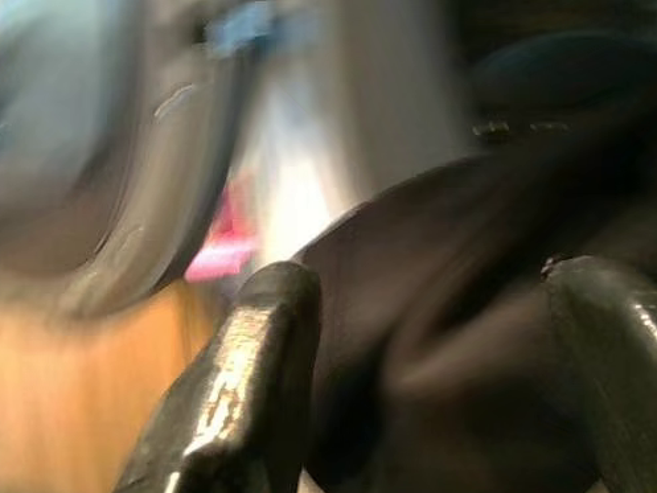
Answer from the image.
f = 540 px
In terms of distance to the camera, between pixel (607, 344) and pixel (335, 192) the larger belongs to pixel (335, 192).
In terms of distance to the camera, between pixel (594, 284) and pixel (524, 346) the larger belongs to pixel (524, 346).
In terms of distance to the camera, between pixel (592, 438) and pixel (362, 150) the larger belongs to pixel (362, 150).
